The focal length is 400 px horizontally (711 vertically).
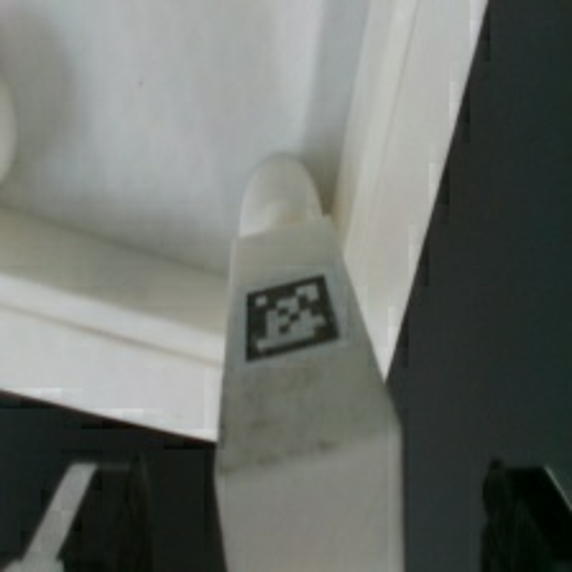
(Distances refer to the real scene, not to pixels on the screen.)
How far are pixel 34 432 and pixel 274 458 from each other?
0.546 ft

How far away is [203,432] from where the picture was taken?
6.24 inches

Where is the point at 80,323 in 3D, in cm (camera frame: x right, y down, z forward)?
(-7.2, 0.8, 14.0)

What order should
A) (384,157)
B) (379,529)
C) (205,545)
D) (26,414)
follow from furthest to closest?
1. (205,545)
2. (26,414)
3. (384,157)
4. (379,529)

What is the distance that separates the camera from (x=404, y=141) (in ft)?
0.426

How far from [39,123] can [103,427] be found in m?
0.082

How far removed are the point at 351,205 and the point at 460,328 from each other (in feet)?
0.270

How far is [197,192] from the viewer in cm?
15.6

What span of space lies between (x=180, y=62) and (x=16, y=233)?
0.068 m

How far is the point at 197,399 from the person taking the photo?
0.153m

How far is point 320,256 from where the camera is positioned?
0.108m

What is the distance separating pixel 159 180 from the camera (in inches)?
6.03

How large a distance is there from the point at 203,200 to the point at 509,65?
121 mm

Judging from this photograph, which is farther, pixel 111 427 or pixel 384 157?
pixel 111 427

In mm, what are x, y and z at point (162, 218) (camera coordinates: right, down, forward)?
(-50, -14, 157)

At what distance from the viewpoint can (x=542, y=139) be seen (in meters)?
0.165

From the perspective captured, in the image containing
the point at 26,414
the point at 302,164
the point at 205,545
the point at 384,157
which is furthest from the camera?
the point at 205,545

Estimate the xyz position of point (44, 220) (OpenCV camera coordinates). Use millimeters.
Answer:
(-93, -13, 153)

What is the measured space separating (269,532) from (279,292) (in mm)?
39

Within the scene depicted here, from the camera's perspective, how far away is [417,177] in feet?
0.439

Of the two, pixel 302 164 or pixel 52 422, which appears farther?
pixel 52 422

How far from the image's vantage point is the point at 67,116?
144 millimetres
